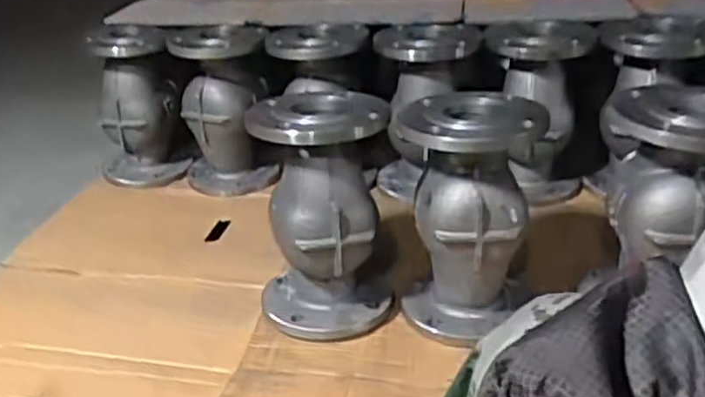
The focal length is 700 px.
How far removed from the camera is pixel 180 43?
1139mm

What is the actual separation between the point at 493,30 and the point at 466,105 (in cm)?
33.2

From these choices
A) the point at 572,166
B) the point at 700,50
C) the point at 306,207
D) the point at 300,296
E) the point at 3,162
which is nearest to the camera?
the point at 306,207

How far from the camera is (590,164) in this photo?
55.19 inches

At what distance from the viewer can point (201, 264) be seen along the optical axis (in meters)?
1.085

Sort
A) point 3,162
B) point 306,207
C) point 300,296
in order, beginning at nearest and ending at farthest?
1. point 306,207
2. point 300,296
3. point 3,162

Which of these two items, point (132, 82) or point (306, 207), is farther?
point (132, 82)

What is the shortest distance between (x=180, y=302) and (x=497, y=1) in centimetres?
80.6

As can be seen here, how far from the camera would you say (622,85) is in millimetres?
1149

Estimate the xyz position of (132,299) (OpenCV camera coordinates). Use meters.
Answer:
(-0.311, 0.143, 0.978)

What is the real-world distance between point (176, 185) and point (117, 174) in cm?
12.8

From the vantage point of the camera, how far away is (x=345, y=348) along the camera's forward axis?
34.57 inches

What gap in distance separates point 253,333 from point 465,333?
27.0 centimetres

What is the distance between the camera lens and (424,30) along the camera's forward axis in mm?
1186

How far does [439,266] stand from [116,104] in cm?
69.0

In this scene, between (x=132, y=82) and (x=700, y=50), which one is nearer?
(x=700, y=50)

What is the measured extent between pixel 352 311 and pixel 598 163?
0.743 meters

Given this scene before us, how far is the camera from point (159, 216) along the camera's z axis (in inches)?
46.62

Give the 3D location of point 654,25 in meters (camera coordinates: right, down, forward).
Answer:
(0.463, -0.265, 1.081)

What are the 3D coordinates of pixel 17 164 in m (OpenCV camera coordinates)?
(-0.855, -0.086, 1.761)

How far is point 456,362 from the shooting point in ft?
2.801

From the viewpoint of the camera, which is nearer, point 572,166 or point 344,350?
point 344,350

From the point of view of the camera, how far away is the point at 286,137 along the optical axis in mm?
781
